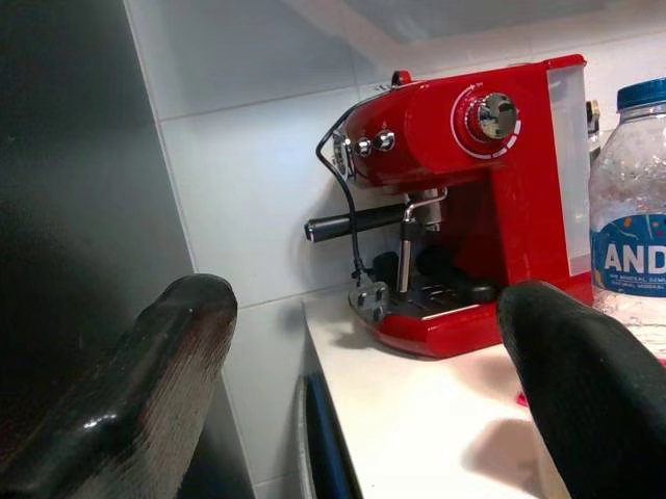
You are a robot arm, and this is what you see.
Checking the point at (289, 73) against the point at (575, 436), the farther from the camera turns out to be the point at (289, 73).
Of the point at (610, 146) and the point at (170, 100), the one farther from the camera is the point at (170, 100).
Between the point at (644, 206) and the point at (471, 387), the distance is 20.7 cm.
